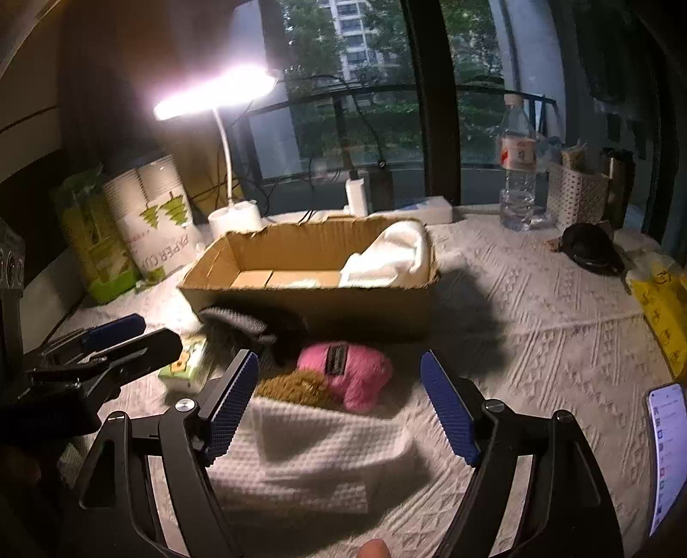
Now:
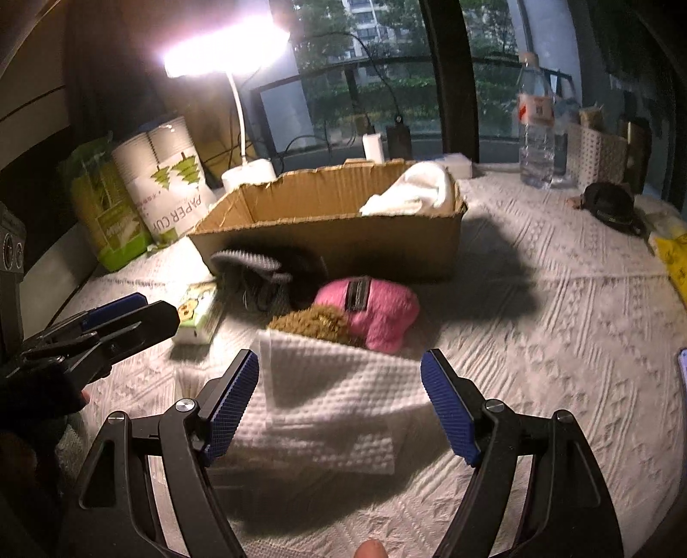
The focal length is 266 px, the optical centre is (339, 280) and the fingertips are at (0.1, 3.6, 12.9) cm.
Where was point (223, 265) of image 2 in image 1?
[212, 320]
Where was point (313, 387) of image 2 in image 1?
[298, 445]
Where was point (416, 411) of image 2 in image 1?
[386, 463]
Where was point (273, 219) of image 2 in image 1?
[259, 274]
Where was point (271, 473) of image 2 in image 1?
[264, 512]
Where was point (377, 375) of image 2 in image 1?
[352, 435]
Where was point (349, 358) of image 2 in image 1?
[328, 421]
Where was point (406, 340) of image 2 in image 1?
[380, 399]
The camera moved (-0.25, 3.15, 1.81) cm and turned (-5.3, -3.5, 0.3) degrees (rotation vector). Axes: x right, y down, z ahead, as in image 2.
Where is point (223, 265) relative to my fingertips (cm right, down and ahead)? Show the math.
In image 1: (212, 320)
Lens distortion: too large to triangulate
Estimated depth ≈ 22.9 cm
Right of the camera ≈ -10.8 cm
Down from the camera ≈ -1.4 cm
Offset = (right, down, depth) − fingertips = (-10.8, -1.4, 22.9) − (0.1, 3.6, 12.9) = (-10.9, -5.0, 10.0) cm
Between the fingers? no
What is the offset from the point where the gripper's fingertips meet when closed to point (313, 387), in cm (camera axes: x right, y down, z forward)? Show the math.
In image 1: (298, 445)
Lens distortion: too large to triangulate
Estimated depth ≈ 12.4 cm
Right of the camera ≈ -1.3 cm
Down from the camera ≈ 5.3 cm
Offset = (right, down, depth) − fingertips = (-1.3, 5.3, 12.4) − (0.1, 3.6, 12.9) = (-1.4, 1.7, -0.5) cm
Between the fingers? maybe
